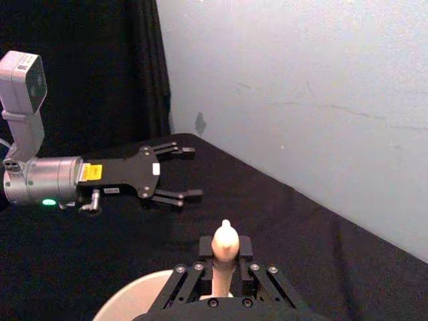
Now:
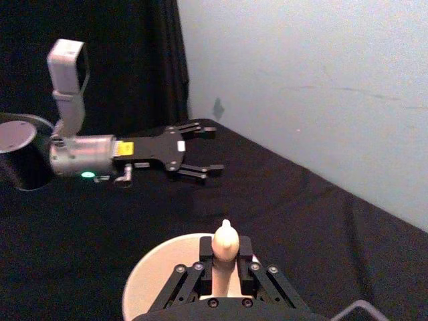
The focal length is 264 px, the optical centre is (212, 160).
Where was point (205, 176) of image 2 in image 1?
[182, 203]
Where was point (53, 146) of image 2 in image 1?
[6, 171]
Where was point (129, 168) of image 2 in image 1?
[96, 194]
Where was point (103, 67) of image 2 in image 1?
[79, 79]
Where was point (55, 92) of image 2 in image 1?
[4, 112]
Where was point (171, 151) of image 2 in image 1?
[144, 175]
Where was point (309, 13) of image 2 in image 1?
[292, 29]
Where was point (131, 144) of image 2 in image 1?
[100, 167]
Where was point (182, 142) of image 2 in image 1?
[157, 165]
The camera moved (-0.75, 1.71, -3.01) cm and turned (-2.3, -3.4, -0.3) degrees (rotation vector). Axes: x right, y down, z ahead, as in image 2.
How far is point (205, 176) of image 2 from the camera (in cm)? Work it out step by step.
Match in image 1: (182, 203)
Lens distortion: small
Without the rotation = (182, 203) rotated by (2.3, 3.4, 0.3) degrees = (198, 192)
Parallax in y = 192 − 176 = 16 px
Pixels from centre = 192 − 160 = 32 px
Depth = (focal length × move down − pixels from centre × move ahead) ÷ parallax = (264 × 1.71 − 32 × (-3.01)) ÷ 16 = (451.44 − (-96.32)) ÷ 16 = 547.76 ÷ 16 = 34.2 cm
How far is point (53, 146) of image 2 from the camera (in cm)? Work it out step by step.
Match in image 1: (6, 171)
Lens distortion: small
Without the rotation = (6, 171) rotated by (2.3, 3.4, 0.3) degrees = (30, 159)
Parallax in x = 30 − 53 = -23 px
Pixels from centre = 30 − 212 = -182 px
Depth = (focal length × move right − pixels from centre × move ahead) ÷ parallax = (264 × (-0.75) − (-182) × (-3.01)) ÷ (-23) = (-198 − 547.82) ÷ (-23) = -745.82 ÷ (-23) = 32.4 cm
